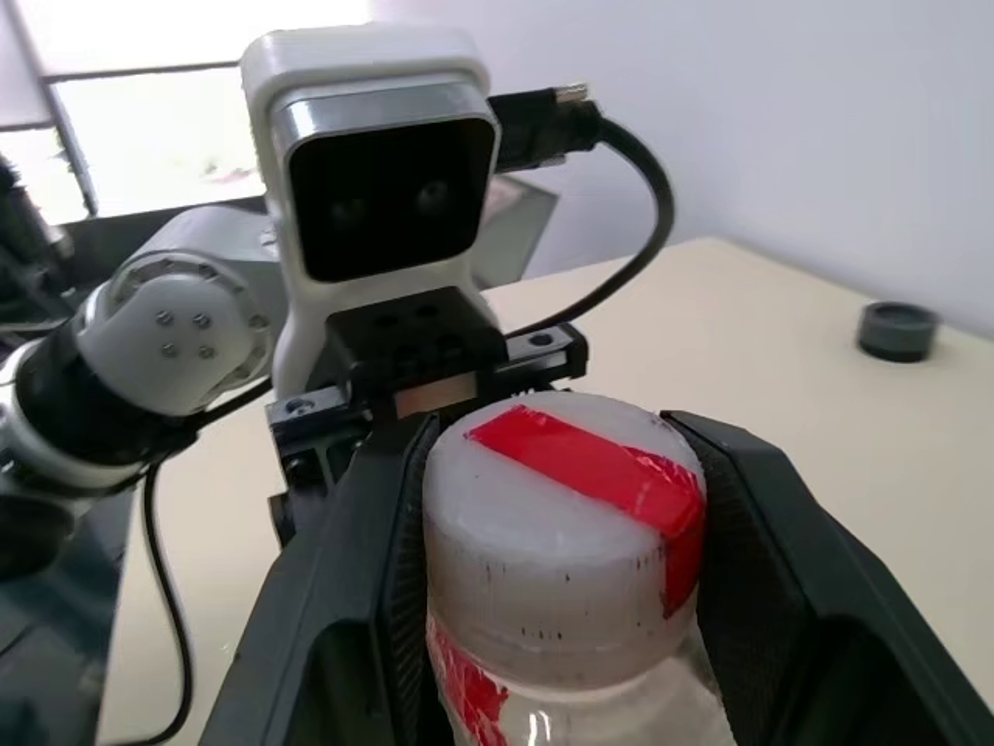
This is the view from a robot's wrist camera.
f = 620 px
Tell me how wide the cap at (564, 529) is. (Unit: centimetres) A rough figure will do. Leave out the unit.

3

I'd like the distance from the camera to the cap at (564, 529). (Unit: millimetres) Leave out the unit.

73

